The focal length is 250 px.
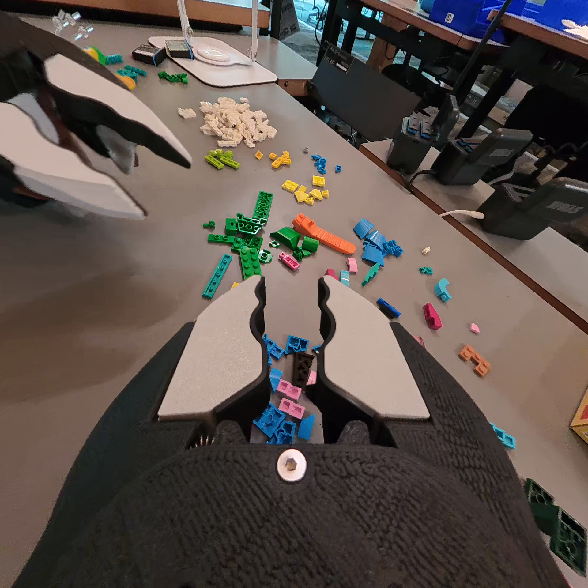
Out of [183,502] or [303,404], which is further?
[303,404]

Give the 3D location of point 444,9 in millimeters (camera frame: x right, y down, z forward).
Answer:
(761, -1439, 1247)

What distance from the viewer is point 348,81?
19.50 inches

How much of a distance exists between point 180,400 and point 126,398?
0.015 meters

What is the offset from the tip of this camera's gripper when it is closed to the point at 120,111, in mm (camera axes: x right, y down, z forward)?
(-108, -106, 9)

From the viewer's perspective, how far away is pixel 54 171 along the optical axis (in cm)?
12.7

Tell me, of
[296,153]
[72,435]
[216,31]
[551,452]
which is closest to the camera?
[72,435]

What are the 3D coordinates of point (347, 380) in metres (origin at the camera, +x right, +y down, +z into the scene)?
(0.016, 0.025, 0.072)

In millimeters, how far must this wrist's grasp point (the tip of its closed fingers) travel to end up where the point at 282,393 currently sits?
81

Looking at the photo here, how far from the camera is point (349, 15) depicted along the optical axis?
1.589 meters

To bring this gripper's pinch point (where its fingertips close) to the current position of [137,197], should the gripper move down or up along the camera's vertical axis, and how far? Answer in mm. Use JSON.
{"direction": "up", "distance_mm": 89}

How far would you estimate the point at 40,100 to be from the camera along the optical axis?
6.31 inches

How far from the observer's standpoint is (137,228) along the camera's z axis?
228mm

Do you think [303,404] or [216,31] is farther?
[216,31]

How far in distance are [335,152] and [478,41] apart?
1461 mm

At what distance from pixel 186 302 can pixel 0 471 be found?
126 mm

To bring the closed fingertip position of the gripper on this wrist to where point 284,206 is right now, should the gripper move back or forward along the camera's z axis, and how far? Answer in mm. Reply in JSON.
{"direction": "forward", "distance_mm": 142}

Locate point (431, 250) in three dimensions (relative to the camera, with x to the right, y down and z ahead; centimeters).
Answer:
(16.4, -5.2, 29.4)

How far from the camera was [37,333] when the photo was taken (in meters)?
0.163

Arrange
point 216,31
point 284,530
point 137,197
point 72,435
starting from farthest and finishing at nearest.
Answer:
1. point 216,31
2. point 137,197
3. point 72,435
4. point 284,530

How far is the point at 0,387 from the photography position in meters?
0.144

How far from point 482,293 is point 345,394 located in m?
0.280

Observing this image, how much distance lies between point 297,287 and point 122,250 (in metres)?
0.154

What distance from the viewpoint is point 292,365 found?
7.28 inches

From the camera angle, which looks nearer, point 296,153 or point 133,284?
point 133,284

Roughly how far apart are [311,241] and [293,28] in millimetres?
3759

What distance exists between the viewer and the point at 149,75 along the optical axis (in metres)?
0.402
